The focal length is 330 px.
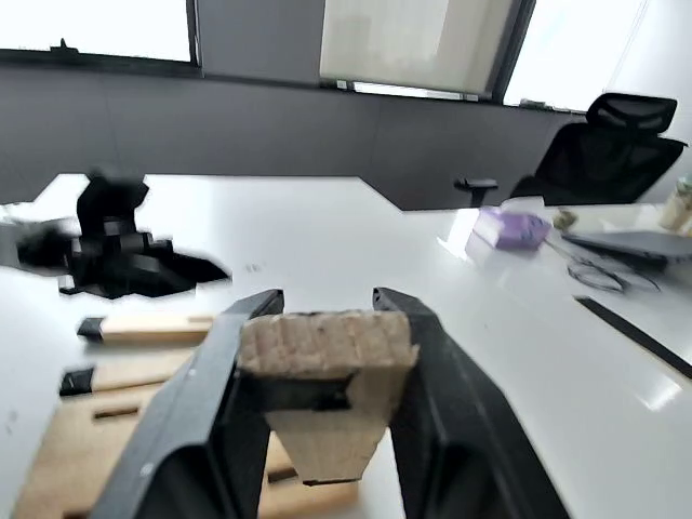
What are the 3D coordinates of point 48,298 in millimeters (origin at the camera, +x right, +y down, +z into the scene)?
(-373, 27, 424)

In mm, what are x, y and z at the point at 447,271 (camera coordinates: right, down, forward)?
(202, -11, 599)

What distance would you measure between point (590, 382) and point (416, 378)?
1.561 ft

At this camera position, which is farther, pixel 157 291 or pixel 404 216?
pixel 404 216

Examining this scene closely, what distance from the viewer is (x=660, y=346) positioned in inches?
19.14

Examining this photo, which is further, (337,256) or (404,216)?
(404,216)

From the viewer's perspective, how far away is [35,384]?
320mm

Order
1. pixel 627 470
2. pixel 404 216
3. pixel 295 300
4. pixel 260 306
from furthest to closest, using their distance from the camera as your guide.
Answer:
1. pixel 404 216
2. pixel 295 300
3. pixel 627 470
4. pixel 260 306

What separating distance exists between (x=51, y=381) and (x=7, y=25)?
1475mm

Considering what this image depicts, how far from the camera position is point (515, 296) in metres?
0.556

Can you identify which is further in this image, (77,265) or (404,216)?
(404,216)

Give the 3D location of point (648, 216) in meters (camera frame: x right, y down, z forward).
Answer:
(0.962, -0.188, 1.009)

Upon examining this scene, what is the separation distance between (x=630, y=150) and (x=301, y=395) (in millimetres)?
1894

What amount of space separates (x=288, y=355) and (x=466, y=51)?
6.742 ft

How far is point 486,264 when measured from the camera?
2.104 ft

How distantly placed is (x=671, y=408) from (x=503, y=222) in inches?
16.18

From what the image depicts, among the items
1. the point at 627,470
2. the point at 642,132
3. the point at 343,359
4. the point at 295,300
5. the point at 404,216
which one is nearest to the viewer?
the point at 343,359

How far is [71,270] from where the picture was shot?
0.747 feet

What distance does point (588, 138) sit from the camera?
1.469 metres

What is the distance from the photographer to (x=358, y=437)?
0.296 ft

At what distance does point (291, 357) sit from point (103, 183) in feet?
0.761

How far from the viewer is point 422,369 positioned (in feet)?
0.207

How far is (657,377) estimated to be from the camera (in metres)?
0.433
